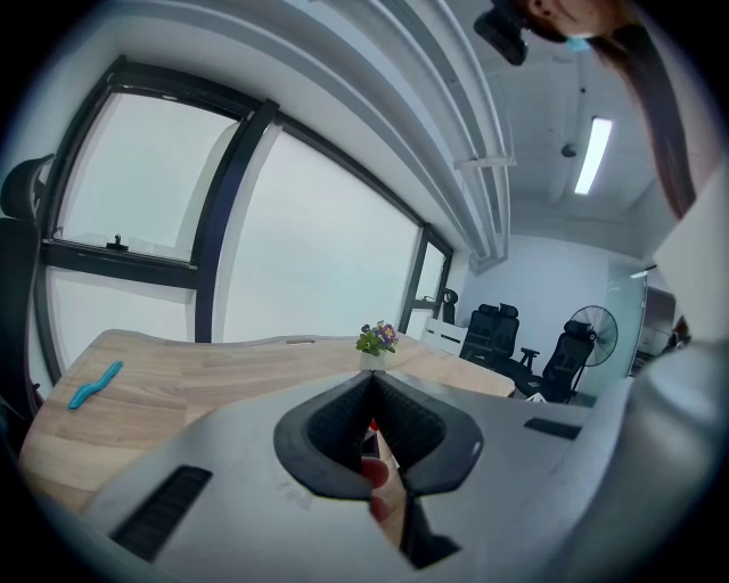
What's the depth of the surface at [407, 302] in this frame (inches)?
68.3 inches.
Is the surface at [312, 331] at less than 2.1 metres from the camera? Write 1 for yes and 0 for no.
1
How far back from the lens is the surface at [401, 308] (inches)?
69.2 inches.
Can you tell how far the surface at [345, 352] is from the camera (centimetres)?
64.5 centimetres.
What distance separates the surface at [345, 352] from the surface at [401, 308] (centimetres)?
119.5 centimetres.
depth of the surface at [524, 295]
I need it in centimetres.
230.6 centimetres.
